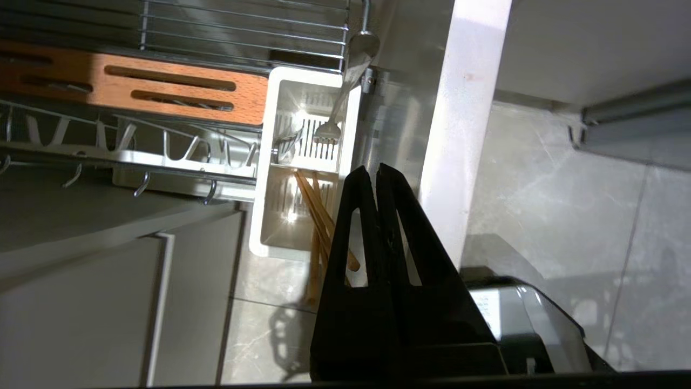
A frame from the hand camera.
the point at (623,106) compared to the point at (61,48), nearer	the point at (61,48)
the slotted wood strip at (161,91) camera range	32.2 cm
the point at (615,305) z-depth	89.9 cm
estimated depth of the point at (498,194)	87.6 cm
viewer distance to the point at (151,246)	44.4 cm
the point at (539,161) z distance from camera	87.1 cm
